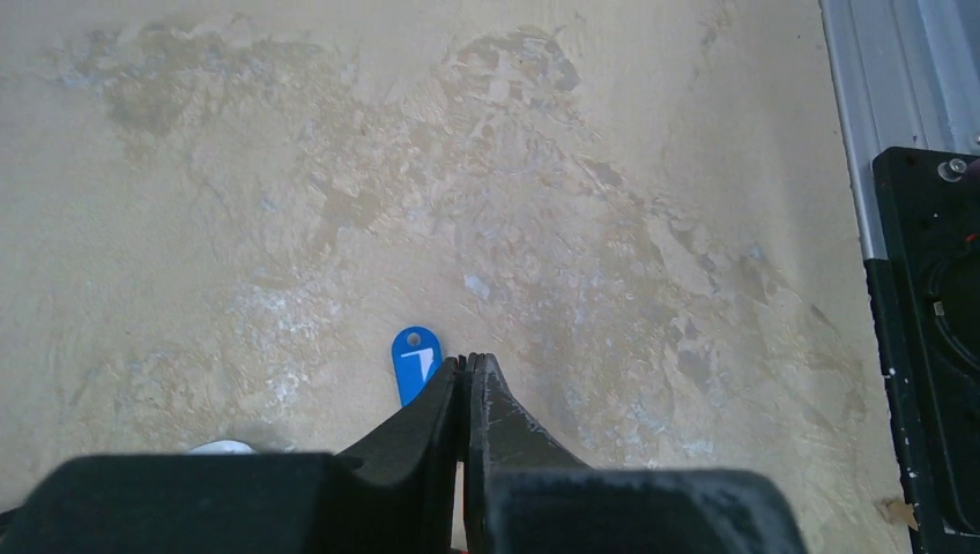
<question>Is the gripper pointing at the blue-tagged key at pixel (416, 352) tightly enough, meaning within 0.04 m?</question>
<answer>no</answer>
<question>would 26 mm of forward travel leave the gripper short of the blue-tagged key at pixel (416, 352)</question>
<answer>yes</answer>
